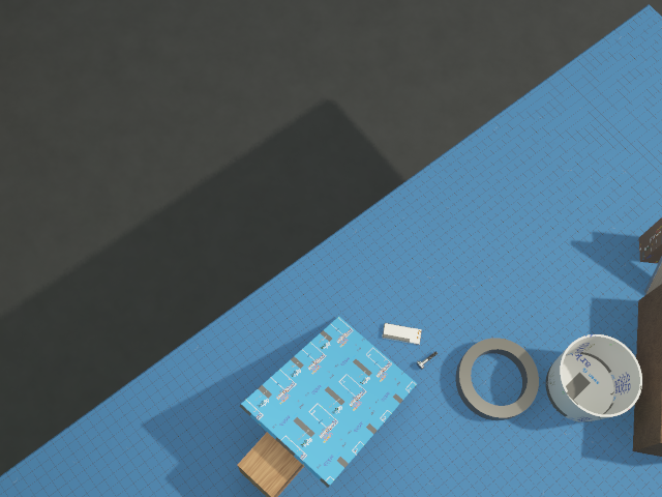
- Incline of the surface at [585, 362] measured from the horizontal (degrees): 0°
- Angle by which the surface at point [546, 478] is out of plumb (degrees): 90°
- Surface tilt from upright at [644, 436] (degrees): 0°
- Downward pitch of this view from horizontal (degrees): 69°
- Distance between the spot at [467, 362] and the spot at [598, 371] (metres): 0.19 m
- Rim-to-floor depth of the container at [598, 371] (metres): 0.07 m
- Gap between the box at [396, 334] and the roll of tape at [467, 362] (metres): 0.06 m
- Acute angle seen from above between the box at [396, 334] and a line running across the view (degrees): 10°
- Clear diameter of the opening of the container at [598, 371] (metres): 0.10 m
